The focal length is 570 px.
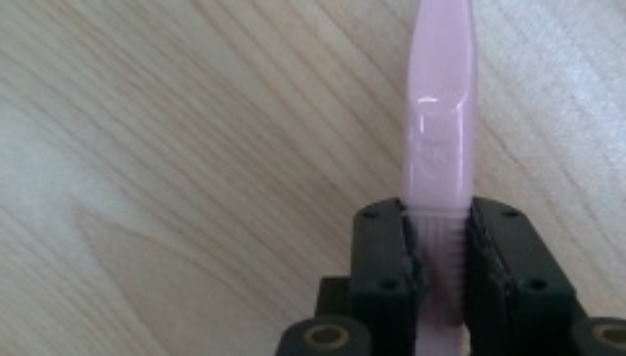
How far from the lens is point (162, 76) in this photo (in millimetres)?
136

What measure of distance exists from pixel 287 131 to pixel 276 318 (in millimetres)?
46

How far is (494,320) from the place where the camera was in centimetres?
7.7

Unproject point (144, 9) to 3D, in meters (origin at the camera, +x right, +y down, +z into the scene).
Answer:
(-0.037, -0.038, 0.135)

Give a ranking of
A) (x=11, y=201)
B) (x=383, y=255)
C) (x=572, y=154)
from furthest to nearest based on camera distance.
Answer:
(x=11, y=201) → (x=572, y=154) → (x=383, y=255)

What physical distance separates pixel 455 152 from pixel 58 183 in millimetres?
100

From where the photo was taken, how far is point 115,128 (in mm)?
140

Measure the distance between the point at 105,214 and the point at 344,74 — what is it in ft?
0.220

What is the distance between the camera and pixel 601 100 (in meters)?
0.119

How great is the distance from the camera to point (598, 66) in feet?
0.387

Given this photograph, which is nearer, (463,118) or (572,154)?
(463,118)

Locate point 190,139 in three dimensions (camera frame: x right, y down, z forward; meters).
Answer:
(-0.028, -0.009, 0.137)

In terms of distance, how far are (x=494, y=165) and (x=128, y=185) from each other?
86mm

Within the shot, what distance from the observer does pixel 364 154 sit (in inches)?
5.11

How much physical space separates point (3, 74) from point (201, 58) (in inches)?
1.87

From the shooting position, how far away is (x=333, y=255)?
0.134 metres

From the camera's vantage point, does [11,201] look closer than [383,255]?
No

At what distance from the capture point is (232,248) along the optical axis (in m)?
0.139

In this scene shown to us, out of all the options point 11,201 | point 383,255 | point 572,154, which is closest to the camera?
point 383,255

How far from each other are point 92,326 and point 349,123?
0.083 m

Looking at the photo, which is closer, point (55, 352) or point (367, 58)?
point (367, 58)

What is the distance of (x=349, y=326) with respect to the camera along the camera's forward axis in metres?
0.072

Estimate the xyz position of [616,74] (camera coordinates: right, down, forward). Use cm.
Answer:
(6.7, -2.3, 11.7)
